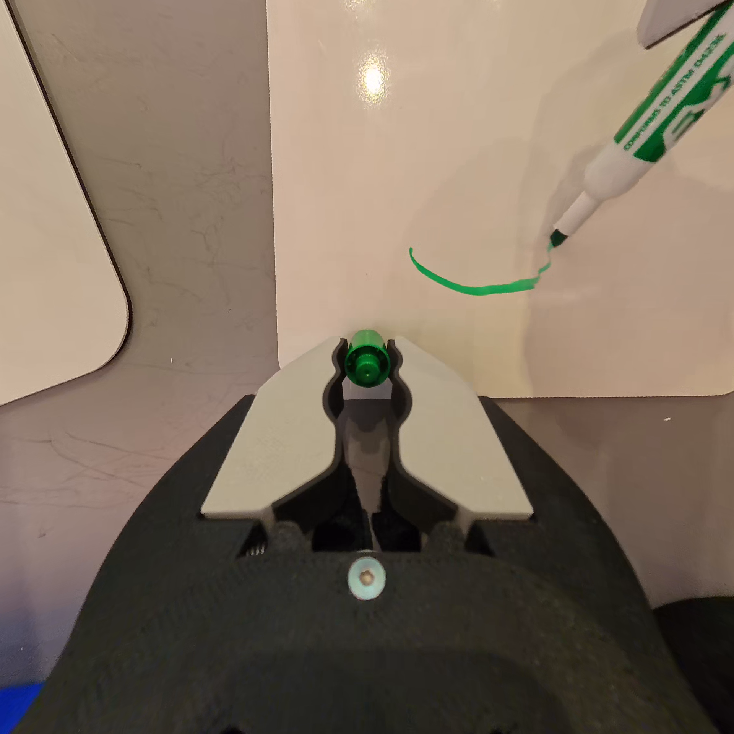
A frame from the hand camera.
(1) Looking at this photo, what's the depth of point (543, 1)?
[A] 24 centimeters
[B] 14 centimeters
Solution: [B] 14 centimeters
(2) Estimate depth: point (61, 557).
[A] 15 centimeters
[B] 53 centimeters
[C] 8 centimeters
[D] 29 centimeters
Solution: [A] 15 centimeters
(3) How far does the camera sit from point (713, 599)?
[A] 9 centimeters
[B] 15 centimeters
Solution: [B] 15 centimeters
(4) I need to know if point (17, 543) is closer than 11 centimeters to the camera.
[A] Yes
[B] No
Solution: [B] No
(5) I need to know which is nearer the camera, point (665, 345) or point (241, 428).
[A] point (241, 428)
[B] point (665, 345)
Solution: [A] point (241, 428)
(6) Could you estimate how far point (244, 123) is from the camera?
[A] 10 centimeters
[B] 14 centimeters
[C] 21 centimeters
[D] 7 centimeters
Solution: [B] 14 centimeters
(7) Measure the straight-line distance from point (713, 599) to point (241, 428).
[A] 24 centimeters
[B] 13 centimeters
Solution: [A] 24 centimeters
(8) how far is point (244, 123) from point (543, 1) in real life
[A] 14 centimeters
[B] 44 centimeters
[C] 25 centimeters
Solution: [A] 14 centimeters
